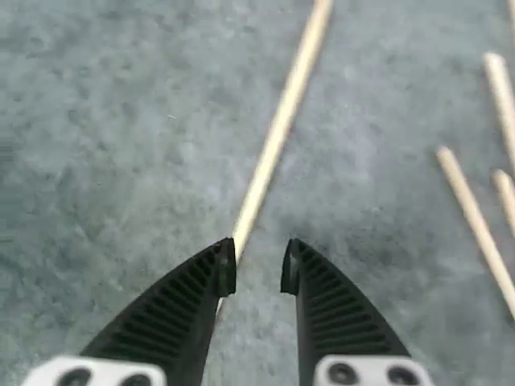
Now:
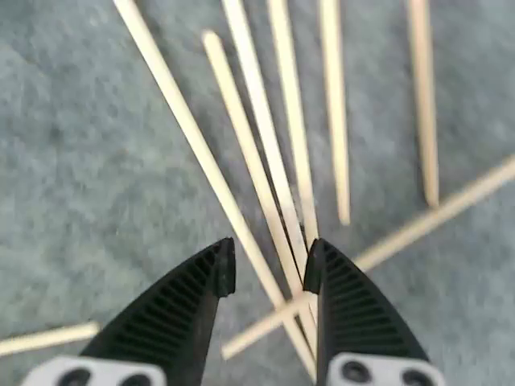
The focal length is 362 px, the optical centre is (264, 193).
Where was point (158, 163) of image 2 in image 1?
[466, 265]
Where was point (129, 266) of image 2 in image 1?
[440, 355]
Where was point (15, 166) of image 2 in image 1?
[360, 278]
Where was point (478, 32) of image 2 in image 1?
out of view
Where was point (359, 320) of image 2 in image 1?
on the gripper
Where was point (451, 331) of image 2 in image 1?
out of view
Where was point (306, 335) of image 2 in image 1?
out of view
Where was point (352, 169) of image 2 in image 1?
out of view
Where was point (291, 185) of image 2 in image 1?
out of view
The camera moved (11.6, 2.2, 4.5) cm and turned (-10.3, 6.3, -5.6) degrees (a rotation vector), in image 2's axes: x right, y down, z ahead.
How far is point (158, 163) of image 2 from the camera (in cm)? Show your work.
Same point in image 1: (466, 265)
Lens distortion: small
With the camera's turn undone = (466, 265) rotated by (10.3, -6.3, 5.6) degrees = (409, 213)
Disparity in x = 409 - 158 = 251 px
Pixels from centre = 409 - 264 = 145 px
Depth = (focal length * move right - pixels from centre * move ahead) / disparity = (362 * 11.6 - 145 * 4.5) / 251 = (4199.2 - 652.5) / 251 = 3546.7 / 251 = 14.1 cm
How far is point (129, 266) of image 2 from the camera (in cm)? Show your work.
Same point in image 1: (440, 355)
Lens distortion: small
With the camera's turn undone = (440, 355) rotated by (10.3, -6.3, 5.6) degrees = (372, 290)
Disparity in x = 372 - 129 = 243 px
Pixels from centre = 372 - 264 = 108 px
Depth = (focal length * move right - pixels from centre * move ahead) / disparity = (362 * 11.6 - 108 * 4.5) / 243 = (4199.2 - 486) / 243 = 3713.2 / 243 = 15.3 cm
